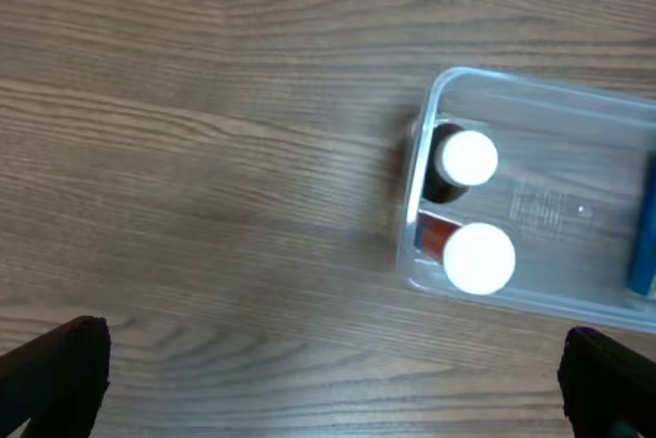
Which way to the container @ [575, 134] from the tool tip, left or right? Answer: Right
If the hand keeps moving straight where it points, how far until the fingertips are level with the container @ [575, 134]? Round it. Answer: Approximately 11 in
